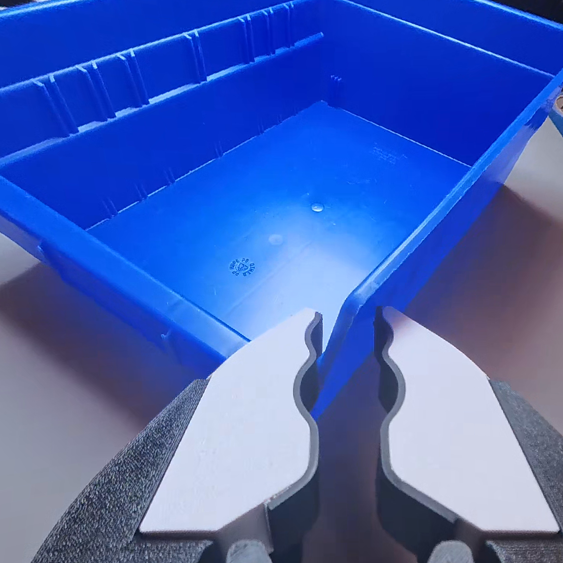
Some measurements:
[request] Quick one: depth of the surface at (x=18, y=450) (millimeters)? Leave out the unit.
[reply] 180
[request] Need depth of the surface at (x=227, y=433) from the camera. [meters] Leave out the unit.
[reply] 0.080
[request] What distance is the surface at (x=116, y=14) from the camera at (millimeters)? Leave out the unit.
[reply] 249
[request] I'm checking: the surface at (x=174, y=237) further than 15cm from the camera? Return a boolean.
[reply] True
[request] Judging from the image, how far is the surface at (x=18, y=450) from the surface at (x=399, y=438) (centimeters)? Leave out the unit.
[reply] 17.5
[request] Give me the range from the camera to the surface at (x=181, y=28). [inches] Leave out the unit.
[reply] 10.9
